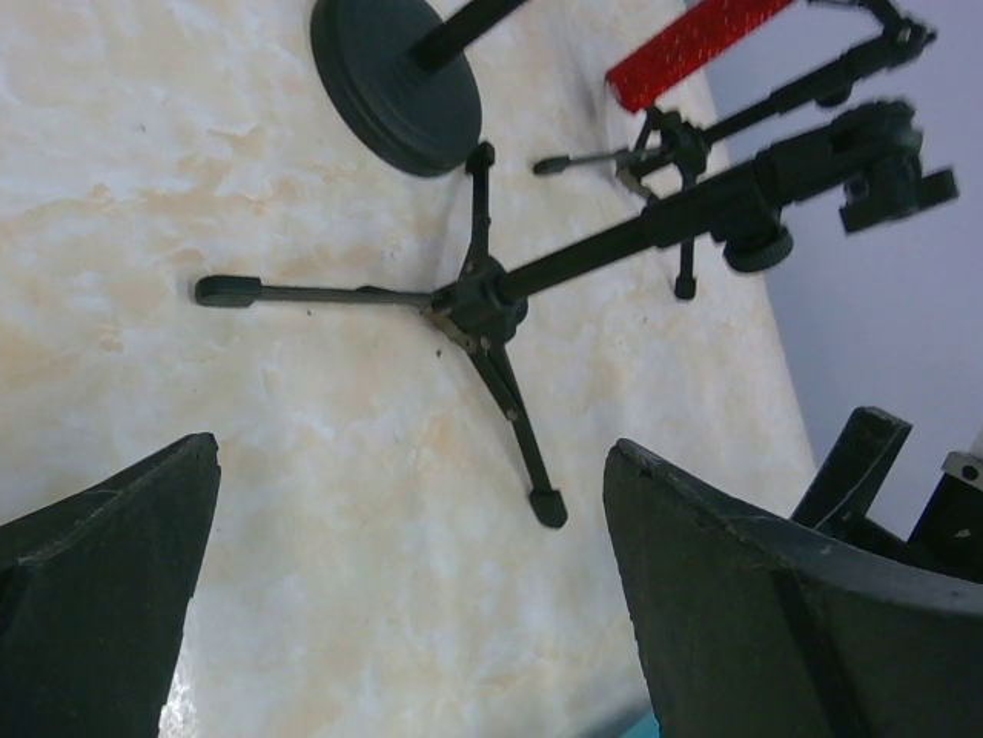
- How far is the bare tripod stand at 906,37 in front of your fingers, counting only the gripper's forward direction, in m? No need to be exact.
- 0.30 m in the pointing direction.
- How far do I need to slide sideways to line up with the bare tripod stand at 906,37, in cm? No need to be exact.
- It comes to 29 cm to the right.
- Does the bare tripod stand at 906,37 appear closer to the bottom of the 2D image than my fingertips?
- No.
